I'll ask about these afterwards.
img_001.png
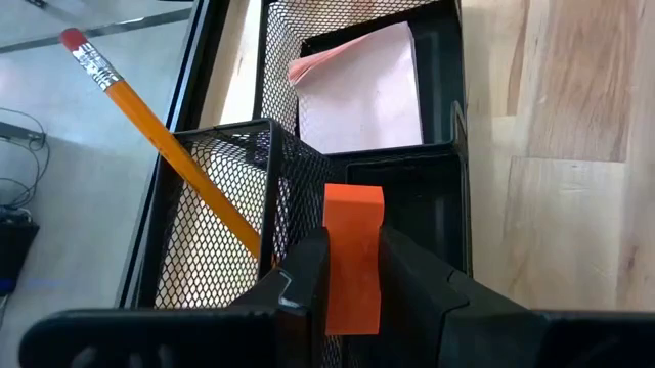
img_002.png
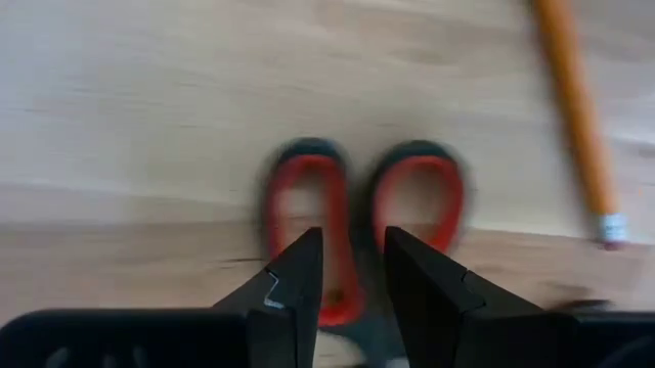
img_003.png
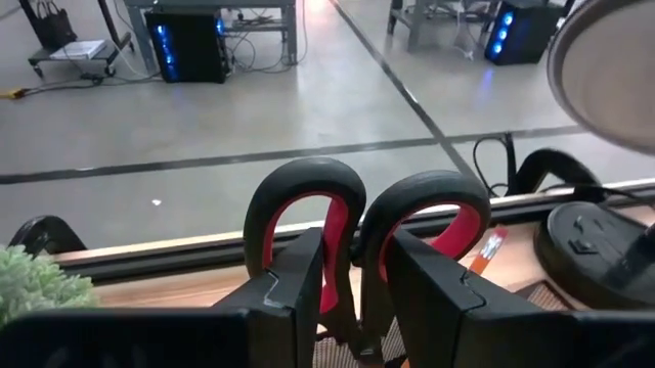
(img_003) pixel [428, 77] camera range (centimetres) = 286.7
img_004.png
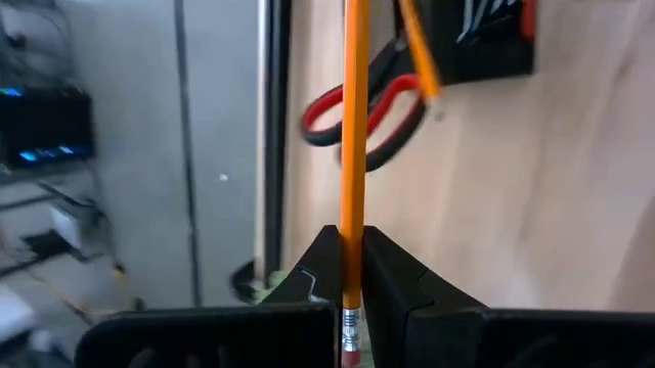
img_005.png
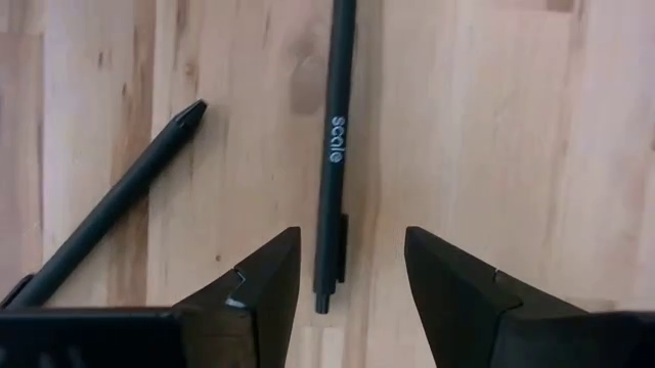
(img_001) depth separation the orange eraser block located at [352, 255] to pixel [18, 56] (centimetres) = 267.7
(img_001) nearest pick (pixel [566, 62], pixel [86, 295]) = pixel [566, 62]
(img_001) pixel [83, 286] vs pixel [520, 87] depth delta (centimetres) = 156.7
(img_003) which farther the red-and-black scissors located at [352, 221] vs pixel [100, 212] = pixel [100, 212]
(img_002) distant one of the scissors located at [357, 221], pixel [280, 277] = scissors located at [357, 221]
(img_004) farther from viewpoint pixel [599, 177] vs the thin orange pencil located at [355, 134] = pixel [599, 177]
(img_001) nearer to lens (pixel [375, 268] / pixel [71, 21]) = pixel [375, 268]
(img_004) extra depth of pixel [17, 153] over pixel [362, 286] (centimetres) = 199.4
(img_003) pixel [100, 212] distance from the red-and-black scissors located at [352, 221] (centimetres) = 176.6
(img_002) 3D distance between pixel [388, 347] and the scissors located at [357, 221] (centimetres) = 6.0
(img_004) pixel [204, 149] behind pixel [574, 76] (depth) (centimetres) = 154.7
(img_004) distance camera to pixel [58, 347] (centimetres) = 288.3
